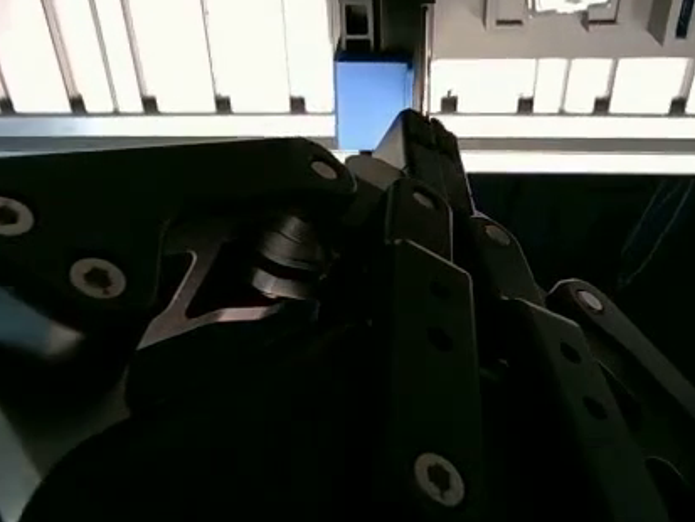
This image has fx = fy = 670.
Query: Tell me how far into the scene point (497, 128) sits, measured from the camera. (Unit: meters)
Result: Its depth is about 0.352 m.
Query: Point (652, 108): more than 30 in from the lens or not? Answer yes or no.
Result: No
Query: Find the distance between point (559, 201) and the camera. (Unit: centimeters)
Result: Its depth is about 131.3 cm.
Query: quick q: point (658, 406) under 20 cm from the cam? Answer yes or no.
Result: Yes
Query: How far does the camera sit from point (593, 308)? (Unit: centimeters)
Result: I'd estimate 11.8 cm.
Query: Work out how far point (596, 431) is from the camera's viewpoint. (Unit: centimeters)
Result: Close to 8.1 cm.
